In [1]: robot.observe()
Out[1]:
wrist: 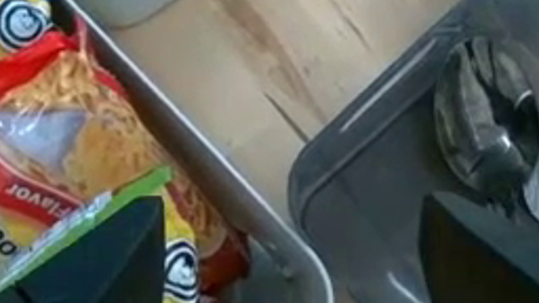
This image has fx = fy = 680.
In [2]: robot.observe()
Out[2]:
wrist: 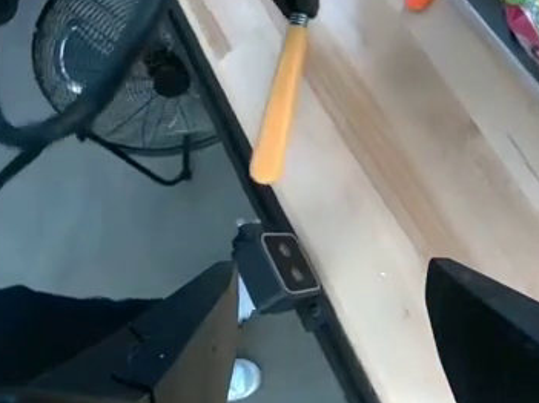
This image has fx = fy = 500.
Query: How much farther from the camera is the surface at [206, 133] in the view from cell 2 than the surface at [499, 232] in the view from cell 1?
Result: 1289 millimeters
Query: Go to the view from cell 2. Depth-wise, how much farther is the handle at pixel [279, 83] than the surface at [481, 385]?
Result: ~210 millimeters
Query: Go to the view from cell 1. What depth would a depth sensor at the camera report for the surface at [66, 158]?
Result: ~233 millimeters
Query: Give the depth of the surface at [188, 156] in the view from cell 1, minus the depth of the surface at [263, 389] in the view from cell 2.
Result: -1001 millimeters
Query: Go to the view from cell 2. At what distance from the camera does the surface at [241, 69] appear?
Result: ~398 millimeters
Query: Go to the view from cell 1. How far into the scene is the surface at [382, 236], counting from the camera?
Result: ~318 millimeters
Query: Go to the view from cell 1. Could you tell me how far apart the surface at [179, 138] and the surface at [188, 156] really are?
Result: ~11 millimeters
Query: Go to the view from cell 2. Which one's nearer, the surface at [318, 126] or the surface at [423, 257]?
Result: The surface at [423, 257]
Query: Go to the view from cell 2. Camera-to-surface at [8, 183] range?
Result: ~1899 millimeters
